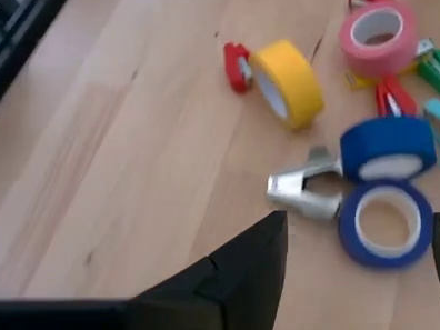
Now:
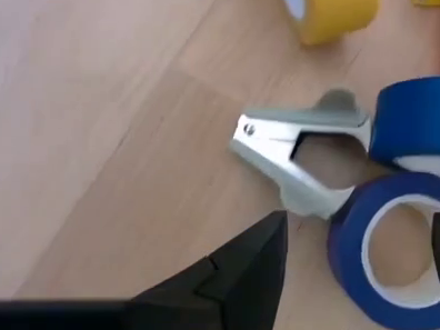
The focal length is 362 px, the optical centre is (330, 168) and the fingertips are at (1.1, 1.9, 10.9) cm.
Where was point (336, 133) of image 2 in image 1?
[323, 172]
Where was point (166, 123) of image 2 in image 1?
[227, 199]
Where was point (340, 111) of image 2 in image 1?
[321, 157]
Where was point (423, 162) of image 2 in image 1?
[374, 168]
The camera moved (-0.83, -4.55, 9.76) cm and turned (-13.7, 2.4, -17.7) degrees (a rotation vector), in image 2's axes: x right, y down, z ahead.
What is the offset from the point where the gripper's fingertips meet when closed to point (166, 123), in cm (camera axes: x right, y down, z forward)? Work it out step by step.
Same point in image 1: (227, 199)
Lens distortion: small
With the camera's turn undone = (227, 199) rotated by (13.7, -2.4, 17.7) degrees = (217, 77)
Shift in x = 217 − 166 = 51 px
Pixels from centre = 217 − 330 = -113 px
Depth = (focal length × move right − pixels from centre × move ahead) / shift = (362 × (-0.83) − (-113) × 9.76) / 51 = (-300.46 − (-1102.88)) / 51 = 802.42 / 51 = 15.7 cm
Right of the camera = (x − centre x) × depth / focal length = (166 − 330) × 15.7 / 362 = -7.1 cm
Down from the camera = (y − centre y) × depth / focal length = (123 − 168) × 15.7 / 362 = -2.0 cm
From the fingertips = (right, down, depth) − fingertips = (-7.1, -2.0, 15.7) − (1.1, 1.9, 10.9) = (-8.2, -3.9, 4.8) cm
Between the fingers? no
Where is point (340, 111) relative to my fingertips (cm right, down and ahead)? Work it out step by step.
Same point in image 1: (321, 157)
Lens distortion: small
With the camera's turn undone = (321, 157) rotated by (13.7, -2.4, 17.7) degrees = (323, 65)
Shift in y = 65 − 111 = -46 px
Pixels from centre = 65 − 168 = -103 px
Depth = (focal length × move down − pixels from centre × move ahead) / shift = (362 × (-4.55) − (-103) × 9.76) / (-46) = (-1647.1 − (-1005.28)) / (-46) = -641.82 / (-46) = 14.0 cm
Right of the camera = (x − centre x) × depth / focal length = (340 − 330) × 14.0 / 362 = 0.4 cm
Down from the camera = (y − centre y) × depth / focal length = (111 − 168) × 14.0 / 362 = -2.2 cm
From the fingertips = (right, down, depth) − fingertips = (0.4, -2.2, 14.0) − (1.1, 1.9, 10.9) = (-0.7, -4.1, 3.1) cm
Between the fingers? no
